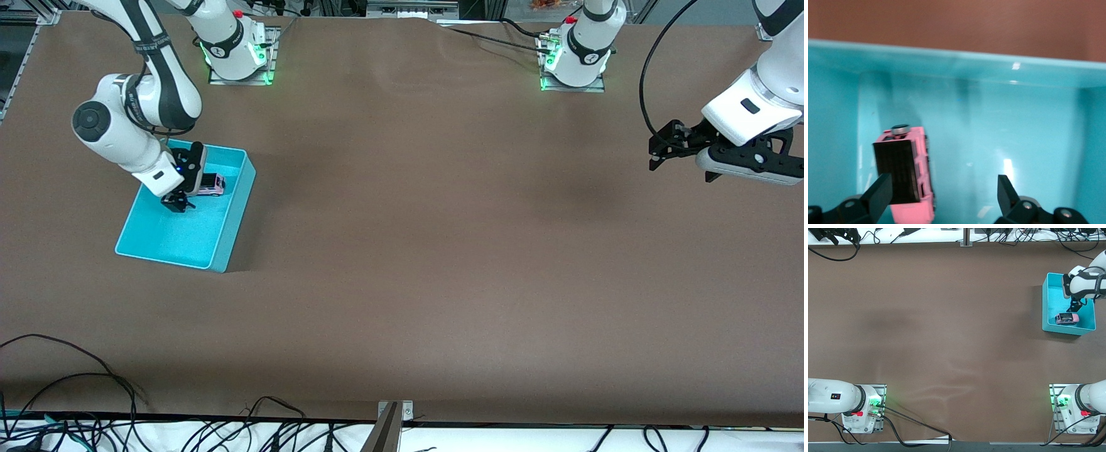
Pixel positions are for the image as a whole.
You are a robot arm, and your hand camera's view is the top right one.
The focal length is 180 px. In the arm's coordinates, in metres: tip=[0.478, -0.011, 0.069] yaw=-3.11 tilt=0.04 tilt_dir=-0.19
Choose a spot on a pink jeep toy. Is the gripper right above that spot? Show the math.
Pink jeep toy: pixel (908, 175)
Spot straight below the gripper: (951, 153)
Error right in the image: about -0.041 m
Error up in the image: about -0.006 m
Image right, in the arm's axes = (cos(yaw), sin(yaw)) = (cos(-3.11), sin(-3.11)) = (-1.000, -0.032)
Image up, in the arm's axes = (-sin(yaw), cos(yaw)) = (0.032, -1.000)
Move = error right * image right + error up * image up = -0.041 * (-1.000, -0.032) + (-0.006) * (0.032, -1.000) = (0.041, 0.007) m
New position = tip + move = (0.478, -0.011) + (0.041, 0.007) = (0.519, -0.004) m
Length of the move = sqrt(0.041^2 + 0.007^2) = 0.042 m
Lined up (within 0.02 m)? 0.042 >= 0.02, so no
